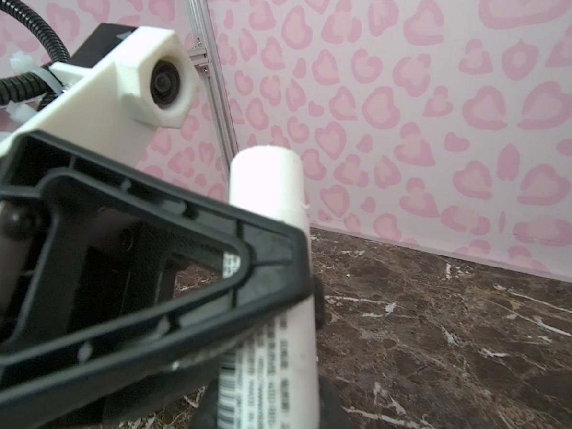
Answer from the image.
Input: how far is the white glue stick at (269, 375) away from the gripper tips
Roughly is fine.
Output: Something like 0.03 m.
